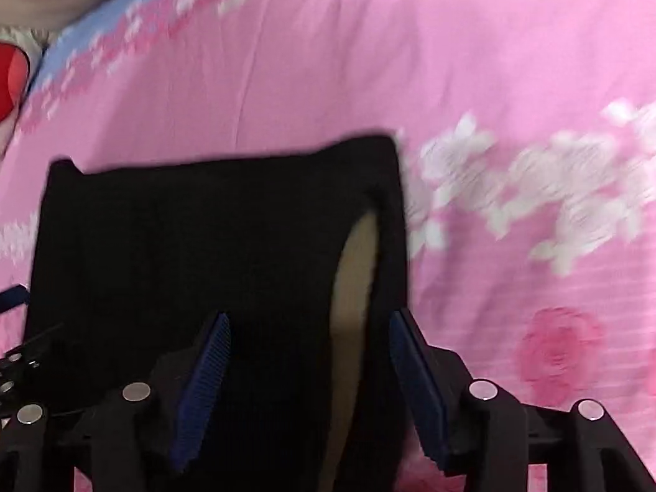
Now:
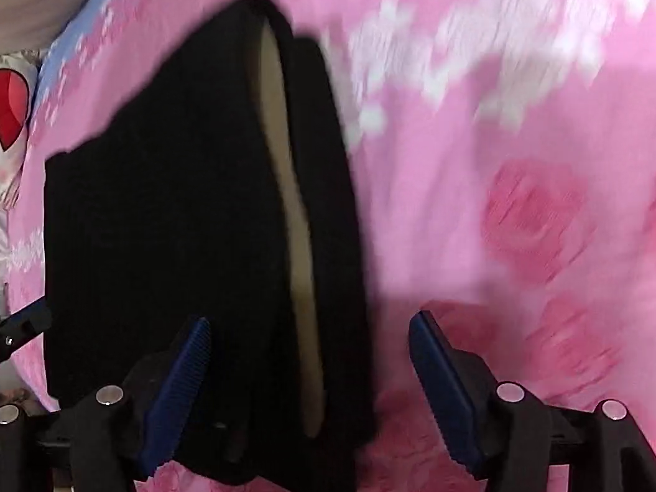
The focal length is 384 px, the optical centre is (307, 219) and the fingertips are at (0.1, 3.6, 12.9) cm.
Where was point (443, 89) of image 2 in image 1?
[505, 225]
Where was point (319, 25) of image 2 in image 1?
[393, 123]
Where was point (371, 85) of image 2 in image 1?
[439, 200]
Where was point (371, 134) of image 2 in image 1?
[433, 249]
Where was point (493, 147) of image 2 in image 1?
[540, 287]
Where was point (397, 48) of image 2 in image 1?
[469, 173]
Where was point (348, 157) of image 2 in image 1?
[408, 261]
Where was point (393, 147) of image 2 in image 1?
[451, 266]
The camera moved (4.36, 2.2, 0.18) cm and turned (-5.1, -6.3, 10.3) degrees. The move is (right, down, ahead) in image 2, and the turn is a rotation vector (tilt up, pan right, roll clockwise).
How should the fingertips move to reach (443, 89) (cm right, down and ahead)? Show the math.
In image 1: (505, 225)
Lens distortion: too large to triangulate
Estimated depth ≈ 12.9 cm
Right of the camera ≈ 5.0 cm
Down from the camera ≈ -4.8 cm
Offset = (right, down, depth) - fingertips = (5.0, -4.8, 12.9) - (0.1, 3.6, 12.9) = (4.9, -8.4, 0.0) cm
Would the fingertips close on that exact spot? no
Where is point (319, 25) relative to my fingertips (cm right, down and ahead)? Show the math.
In image 1: (393, 123)
Lens distortion: large, but it has little effect on this depth
Corrected for the turn = (393, 123) rotated by (5.1, 6.3, -10.3) degrees = (419, 64)
Parallax in x = 419 - 319 = 100 px
Pixels from centre = 419 - 307 = 112 px
Depth = (focal length × move right - pixels from centre × move ahead) / parallax = (384 × 4.36 - 112 × 0.18) / 100 = (1674.24 - 20.16) / 100 = 1654.08 / 100 = 16.5 cm
Right of the camera ≈ 0.5 cm
Down from the camera ≈ -9.2 cm
Offset = (right, down, depth) - fingertips = (0.5, -9.2, 16.5) - (0.1, 3.6, 12.9) = (0.4, -12.8, 3.6) cm
Would the fingertips close on that exact spot? no
